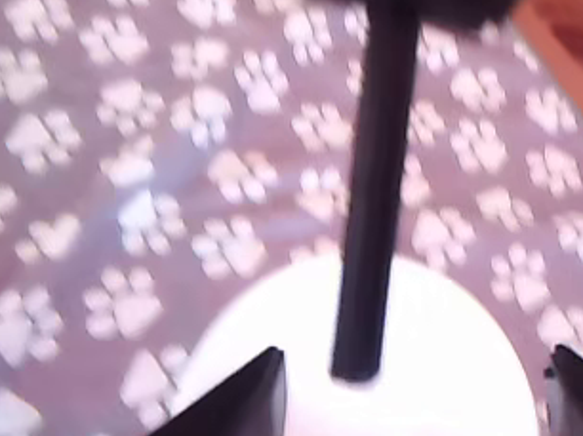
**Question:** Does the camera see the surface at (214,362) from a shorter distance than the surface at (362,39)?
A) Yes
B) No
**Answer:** A

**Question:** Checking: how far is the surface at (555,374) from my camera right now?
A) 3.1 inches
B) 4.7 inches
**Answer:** B

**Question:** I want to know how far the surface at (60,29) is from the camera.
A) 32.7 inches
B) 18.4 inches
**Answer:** B

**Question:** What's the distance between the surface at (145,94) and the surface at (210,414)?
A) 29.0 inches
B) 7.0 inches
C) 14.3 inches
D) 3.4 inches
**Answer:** C

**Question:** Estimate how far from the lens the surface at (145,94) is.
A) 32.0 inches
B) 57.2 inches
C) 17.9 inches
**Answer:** C

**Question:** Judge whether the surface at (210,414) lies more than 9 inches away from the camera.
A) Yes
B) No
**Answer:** B

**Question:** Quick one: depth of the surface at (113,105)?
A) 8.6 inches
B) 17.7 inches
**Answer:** B

